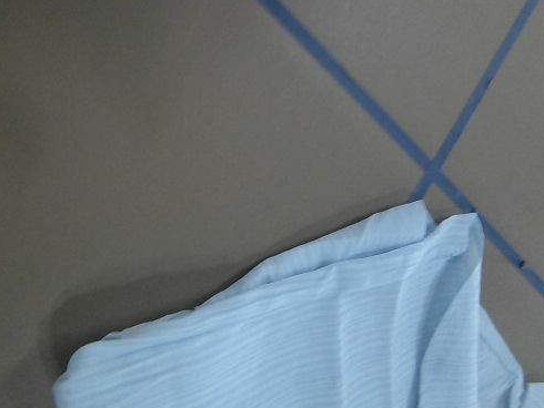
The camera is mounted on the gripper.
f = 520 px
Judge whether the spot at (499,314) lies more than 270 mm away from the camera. Yes
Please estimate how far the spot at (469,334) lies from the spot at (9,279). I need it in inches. About 12.7 in.
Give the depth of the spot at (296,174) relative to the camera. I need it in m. It's 0.308 m away.
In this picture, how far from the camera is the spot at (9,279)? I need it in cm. Roughly 23.8 cm.
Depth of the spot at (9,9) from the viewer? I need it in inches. About 8.7 in from the camera.
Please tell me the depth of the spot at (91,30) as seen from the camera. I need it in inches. I'd estimate 9.5 in.
